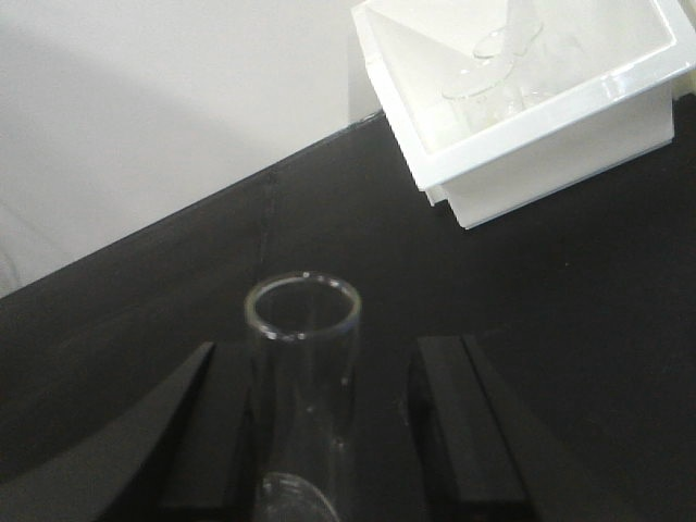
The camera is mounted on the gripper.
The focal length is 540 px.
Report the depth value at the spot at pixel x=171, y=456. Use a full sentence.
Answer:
The camera sees the spot at pixel x=171, y=456 at a depth of 7.8 centimeters.
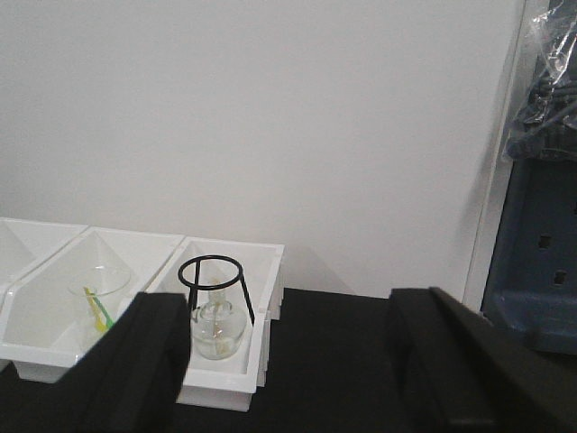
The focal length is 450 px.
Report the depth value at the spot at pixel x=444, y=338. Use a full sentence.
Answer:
The camera sees the spot at pixel x=444, y=338 at a depth of 9.1 centimeters.
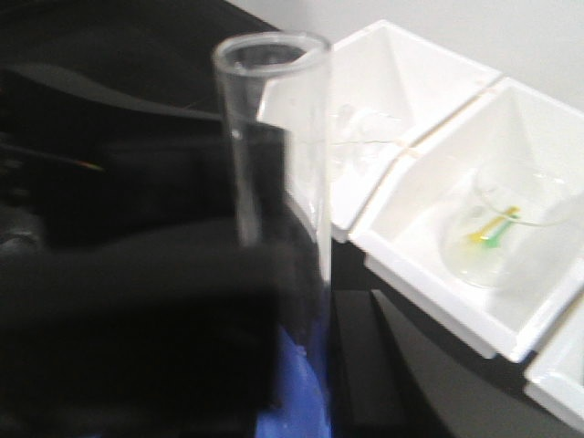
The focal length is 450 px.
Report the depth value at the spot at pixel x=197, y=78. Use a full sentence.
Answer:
The camera sees the spot at pixel x=197, y=78 at a depth of 66.2 centimeters.
